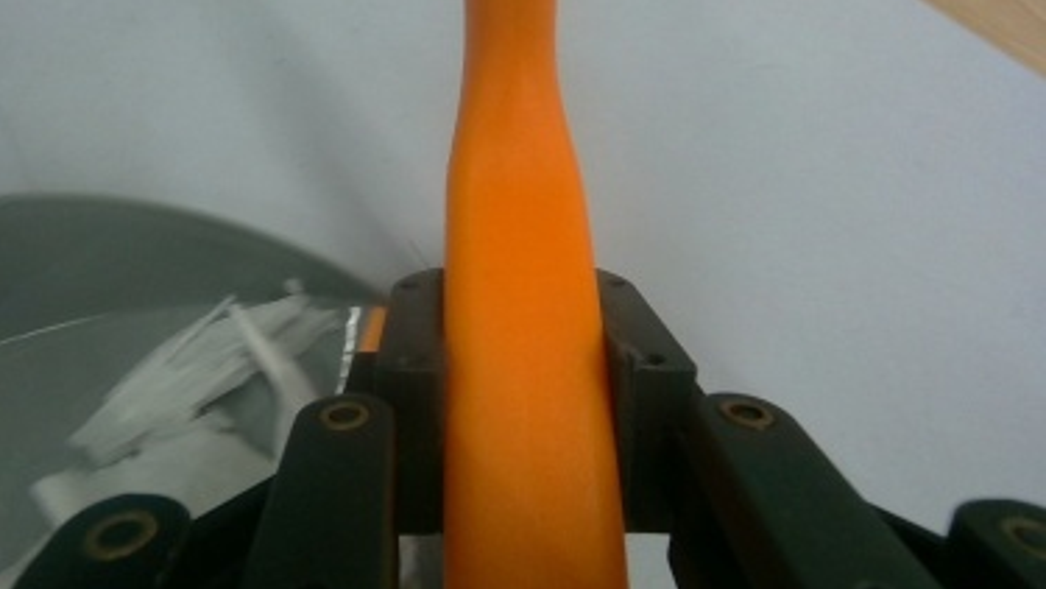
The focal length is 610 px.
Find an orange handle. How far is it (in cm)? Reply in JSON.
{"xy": [534, 509], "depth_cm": 7.2}
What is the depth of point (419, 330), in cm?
8.6
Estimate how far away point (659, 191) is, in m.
0.181
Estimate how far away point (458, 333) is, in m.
0.085
